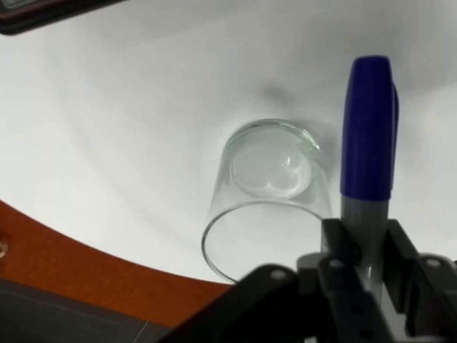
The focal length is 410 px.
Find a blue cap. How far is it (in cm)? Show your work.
Location: (372, 96)
Opposite edges: (364, 200), (376, 56)
Size in pixels = sqrt((376 - 364)**2 + (200 - 56)**2) = 144 px
Actual size ~ 4.8 cm
Depth = focal length * actual size / size in pixels = 410 * 4.8 / 144 = 13.7 cm
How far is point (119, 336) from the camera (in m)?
1.881
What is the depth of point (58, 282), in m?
1.581
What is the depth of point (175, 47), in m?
0.246
